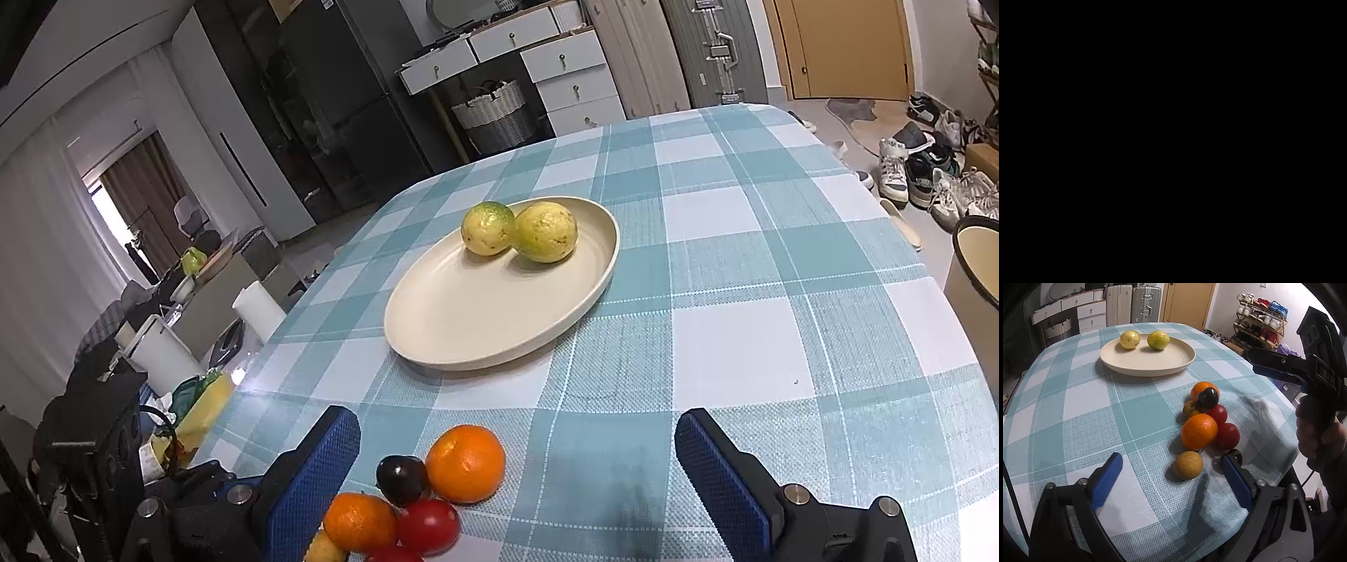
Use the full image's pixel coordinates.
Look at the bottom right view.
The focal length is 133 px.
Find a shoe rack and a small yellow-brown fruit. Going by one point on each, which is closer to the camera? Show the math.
Shoe rack: pixel (1258, 329), depth ≈ 112.5 cm
Small yellow-brown fruit: pixel (1187, 465), depth ≈ 11.0 cm
Compare the depths: 11.0 < 112.5
Closer: small yellow-brown fruit
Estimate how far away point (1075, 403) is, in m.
0.163
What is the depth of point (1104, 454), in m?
0.127
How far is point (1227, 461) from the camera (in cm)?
10.0
